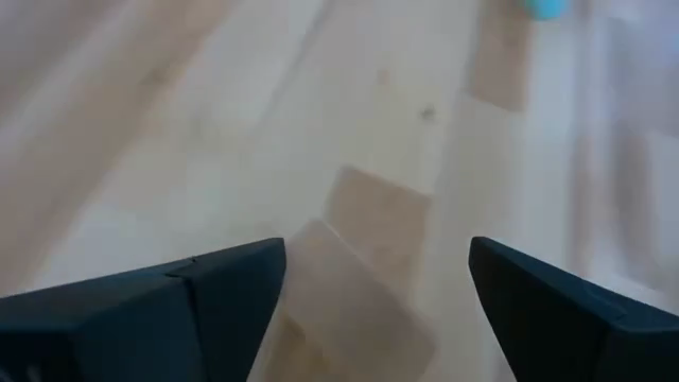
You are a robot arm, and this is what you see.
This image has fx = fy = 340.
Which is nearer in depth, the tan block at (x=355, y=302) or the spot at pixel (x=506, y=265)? The closer one is the spot at pixel (x=506, y=265).
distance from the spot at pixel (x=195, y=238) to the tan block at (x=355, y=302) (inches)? My estimate is 2.7 in.
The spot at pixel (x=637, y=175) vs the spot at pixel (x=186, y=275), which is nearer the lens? Going with the spot at pixel (x=186, y=275).
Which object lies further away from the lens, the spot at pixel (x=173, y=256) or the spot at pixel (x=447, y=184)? It would be the spot at pixel (x=447, y=184).
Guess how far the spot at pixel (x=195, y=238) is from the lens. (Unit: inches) Estimated at 5.4 in.
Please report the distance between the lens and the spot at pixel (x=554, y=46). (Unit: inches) The depth is 9.3 in.
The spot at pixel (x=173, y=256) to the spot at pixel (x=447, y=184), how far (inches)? Roughly 5.0 in in a straight line.
